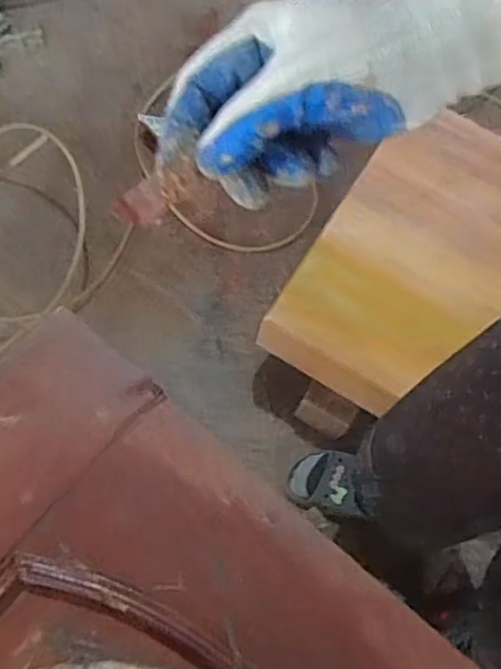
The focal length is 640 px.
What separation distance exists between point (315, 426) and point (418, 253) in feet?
1.15

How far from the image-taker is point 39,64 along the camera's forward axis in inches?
56.23

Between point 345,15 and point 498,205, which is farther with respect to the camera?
point 498,205

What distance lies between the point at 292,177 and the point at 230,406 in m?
0.88

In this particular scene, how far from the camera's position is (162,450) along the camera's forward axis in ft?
1.26

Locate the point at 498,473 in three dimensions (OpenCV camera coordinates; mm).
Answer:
(222, 127, 573)

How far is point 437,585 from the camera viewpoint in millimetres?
1113

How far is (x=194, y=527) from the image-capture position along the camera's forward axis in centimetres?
37.0

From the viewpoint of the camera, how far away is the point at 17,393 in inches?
15.85

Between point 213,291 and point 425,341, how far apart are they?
0.45 m

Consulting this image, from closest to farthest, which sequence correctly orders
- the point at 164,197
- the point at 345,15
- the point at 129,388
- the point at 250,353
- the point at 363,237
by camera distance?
the point at 345,15
the point at 164,197
the point at 129,388
the point at 363,237
the point at 250,353

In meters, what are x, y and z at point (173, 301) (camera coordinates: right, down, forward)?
(-0.152, -0.061, 1.250)

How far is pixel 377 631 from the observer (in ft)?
1.20

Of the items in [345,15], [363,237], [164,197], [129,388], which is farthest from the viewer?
[363,237]

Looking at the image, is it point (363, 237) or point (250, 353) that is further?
point (250, 353)

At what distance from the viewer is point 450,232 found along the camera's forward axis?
106.0cm

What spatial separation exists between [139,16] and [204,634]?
4.671ft

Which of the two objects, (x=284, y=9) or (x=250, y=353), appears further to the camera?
(x=250, y=353)

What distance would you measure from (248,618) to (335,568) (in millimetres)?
60

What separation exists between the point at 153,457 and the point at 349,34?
9.70 inches

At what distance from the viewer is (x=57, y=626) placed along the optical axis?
35.7 centimetres

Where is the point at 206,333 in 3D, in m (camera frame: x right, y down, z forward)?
(-0.086, 0.002, 1.231)

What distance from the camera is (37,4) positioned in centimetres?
148.9
